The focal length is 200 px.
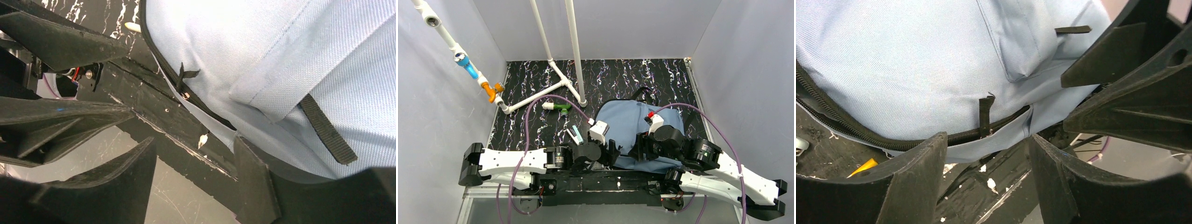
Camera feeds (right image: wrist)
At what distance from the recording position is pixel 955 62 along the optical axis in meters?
0.20

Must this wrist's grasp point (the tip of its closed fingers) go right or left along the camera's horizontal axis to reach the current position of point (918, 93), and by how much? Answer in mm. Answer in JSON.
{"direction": "left", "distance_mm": 62}

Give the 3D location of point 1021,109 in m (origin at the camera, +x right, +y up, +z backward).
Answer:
(0.036, 0.005, -0.238)

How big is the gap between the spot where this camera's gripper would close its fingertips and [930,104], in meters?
0.07

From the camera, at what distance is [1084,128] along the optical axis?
0.484 ft

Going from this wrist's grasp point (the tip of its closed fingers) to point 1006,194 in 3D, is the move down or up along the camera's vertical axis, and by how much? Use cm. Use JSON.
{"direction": "down", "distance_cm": 11.7}

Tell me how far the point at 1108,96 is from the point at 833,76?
0.668 ft

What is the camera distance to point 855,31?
17.3 centimetres

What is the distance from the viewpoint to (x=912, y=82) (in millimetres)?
181

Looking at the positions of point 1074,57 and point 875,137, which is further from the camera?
point 1074,57

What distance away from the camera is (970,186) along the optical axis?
1.052 ft

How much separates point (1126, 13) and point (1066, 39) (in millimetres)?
74

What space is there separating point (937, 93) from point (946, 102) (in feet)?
0.04

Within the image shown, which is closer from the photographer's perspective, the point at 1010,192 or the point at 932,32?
the point at 932,32

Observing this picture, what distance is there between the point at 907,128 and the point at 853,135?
0.05m

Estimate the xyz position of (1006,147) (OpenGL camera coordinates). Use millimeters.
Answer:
(21, -44, -265)

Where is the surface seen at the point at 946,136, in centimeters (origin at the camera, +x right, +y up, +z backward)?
(-3.4, -1.7, -15.3)

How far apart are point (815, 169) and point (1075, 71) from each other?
321 millimetres

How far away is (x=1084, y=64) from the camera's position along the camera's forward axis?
18.0 centimetres

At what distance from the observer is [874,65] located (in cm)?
17.3

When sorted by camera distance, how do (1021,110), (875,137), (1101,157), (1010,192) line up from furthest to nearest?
(1101,157) → (1010,192) → (1021,110) → (875,137)

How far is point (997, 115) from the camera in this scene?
21.5cm

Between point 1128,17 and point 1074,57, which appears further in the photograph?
point 1074,57

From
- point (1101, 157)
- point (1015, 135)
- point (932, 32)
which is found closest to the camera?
point (932, 32)

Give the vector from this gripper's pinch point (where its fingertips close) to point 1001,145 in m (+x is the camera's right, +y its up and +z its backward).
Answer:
(0.016, -0.021, -0.100)

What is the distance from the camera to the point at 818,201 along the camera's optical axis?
4.4 cm

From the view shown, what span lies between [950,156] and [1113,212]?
0.581 feet
